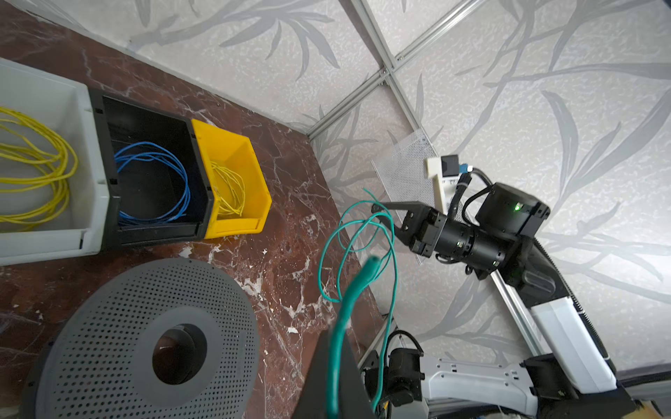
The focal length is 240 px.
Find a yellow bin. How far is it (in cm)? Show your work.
Position in the image: (224, 147)
Endpoints: (228, 131), (240, 233)
Size in the image = sqrt((240 - 228)**2 + (233 - 131)**2) = 103 px
Real size ~ 18.5 cm
Depth = focal length * real size / size in the image = 240 * 18.5 / 103 = 43.1 cm
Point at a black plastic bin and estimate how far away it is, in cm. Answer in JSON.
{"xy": [148, 186], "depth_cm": 36.1}
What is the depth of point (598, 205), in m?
0.605
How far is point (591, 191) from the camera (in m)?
0.610
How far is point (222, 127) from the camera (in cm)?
55.6
